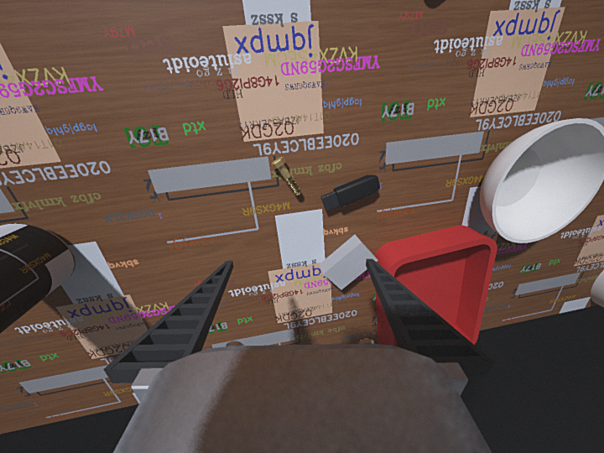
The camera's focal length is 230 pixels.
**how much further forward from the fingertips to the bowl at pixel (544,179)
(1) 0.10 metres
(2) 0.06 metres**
(1)

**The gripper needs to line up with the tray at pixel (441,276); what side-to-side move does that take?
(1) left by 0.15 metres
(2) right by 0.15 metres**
(2)

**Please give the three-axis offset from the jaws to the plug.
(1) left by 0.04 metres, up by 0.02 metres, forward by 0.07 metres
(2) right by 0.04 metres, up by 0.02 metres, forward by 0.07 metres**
(2)

